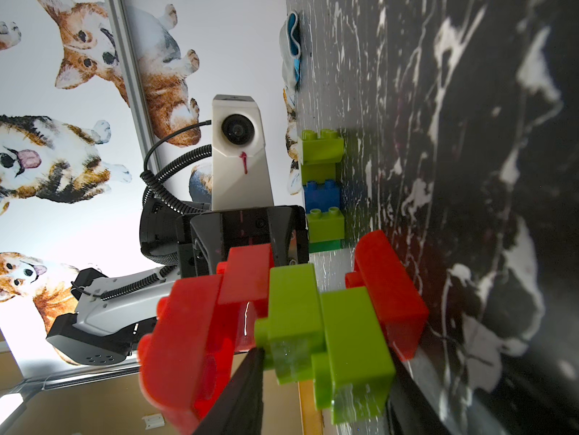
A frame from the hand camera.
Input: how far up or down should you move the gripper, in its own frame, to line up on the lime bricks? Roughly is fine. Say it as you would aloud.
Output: up by twenty-five millimetres
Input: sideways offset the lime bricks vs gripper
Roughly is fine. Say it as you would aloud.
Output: right by seven millimetres
